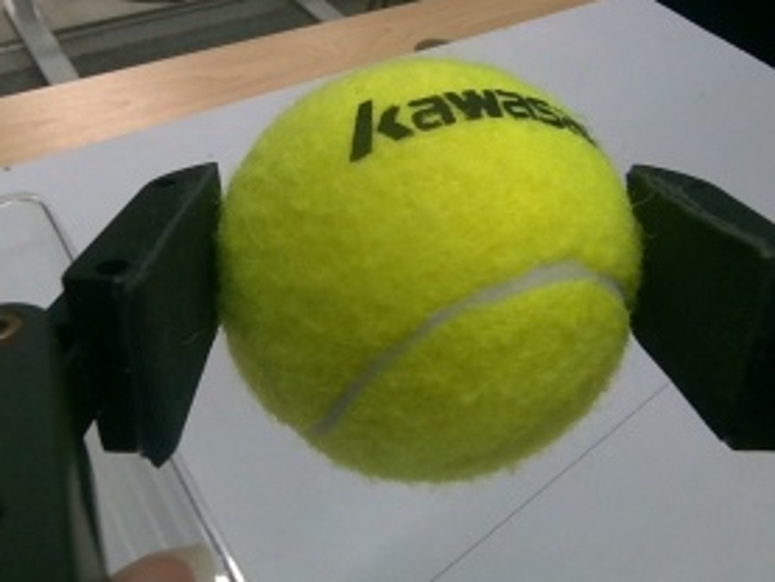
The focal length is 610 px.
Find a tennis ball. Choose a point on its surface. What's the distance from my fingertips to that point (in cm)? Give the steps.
Where the fingertips would meet: pixel (409, 234), depth ≈ 10.8 cm
Tennis ball: pixel (426, 267), depth ≈ 6.6 cm
Ahead = object depth − fingertip depth = 6.6 − 10.8 = -4.2 cm
Right of the fingertips ≈ 0.0 cm
Down from the fingertips ≈ 0.5 cm
Straight-line distance = √(ahead² + right² + down²) = √((-4.2)² + 0.0² + 0.5²) = 4.2 cm
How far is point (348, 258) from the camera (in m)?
0.067
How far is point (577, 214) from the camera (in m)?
0.071
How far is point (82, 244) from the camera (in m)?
0.306
